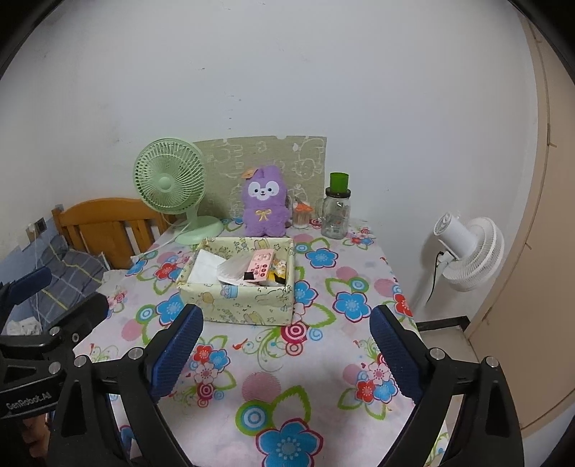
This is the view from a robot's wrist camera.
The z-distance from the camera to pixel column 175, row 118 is 59.7cm.
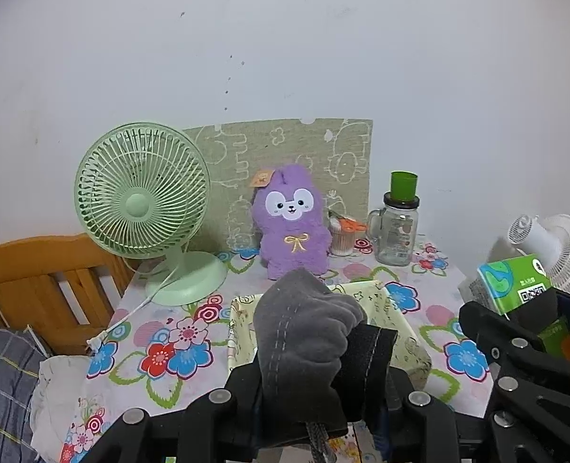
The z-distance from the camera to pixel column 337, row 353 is 8.1cm.
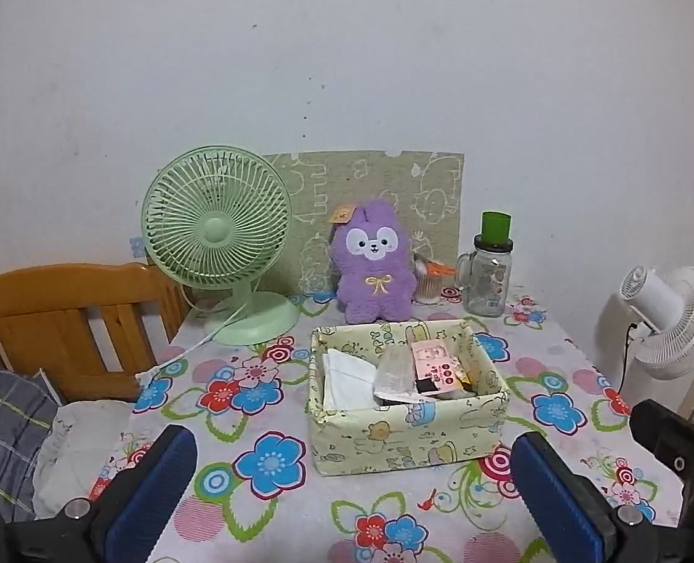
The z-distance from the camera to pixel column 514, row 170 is 70.7cm.
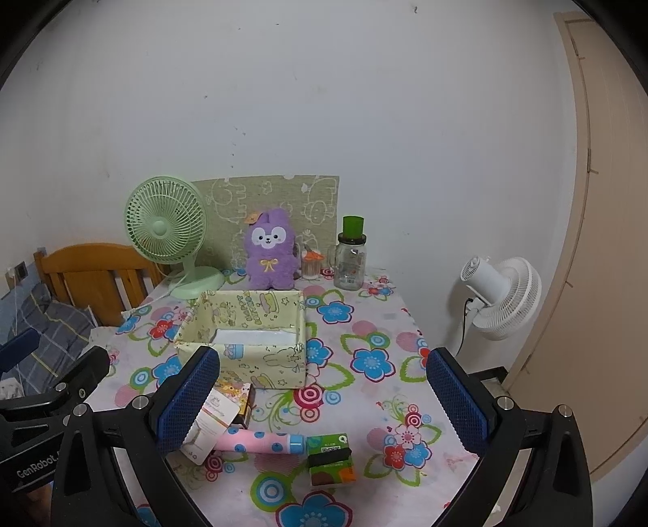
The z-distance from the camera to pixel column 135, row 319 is 50.1cm.
